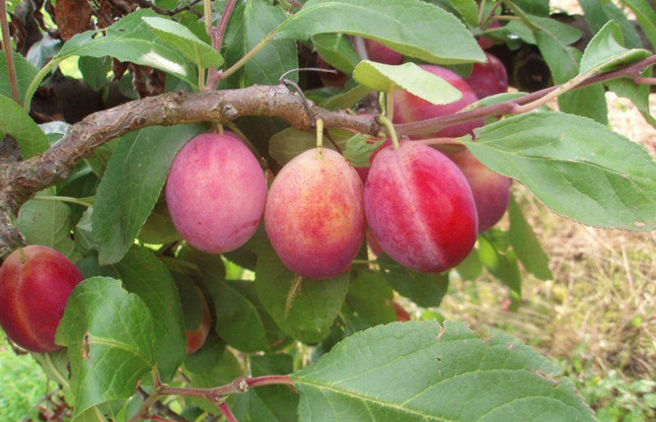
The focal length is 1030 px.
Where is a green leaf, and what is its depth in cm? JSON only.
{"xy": [133, 186], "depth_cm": 38.5}
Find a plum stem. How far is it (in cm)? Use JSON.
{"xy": [320, 139], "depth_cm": 36.4}
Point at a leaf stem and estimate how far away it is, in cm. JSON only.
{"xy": [64, 200], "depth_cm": 42.4}
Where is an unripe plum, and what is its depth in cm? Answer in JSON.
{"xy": [316, 214], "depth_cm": 35.9}
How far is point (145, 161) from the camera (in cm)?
38.7
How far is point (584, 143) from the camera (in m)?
0.354
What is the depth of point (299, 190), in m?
0.360
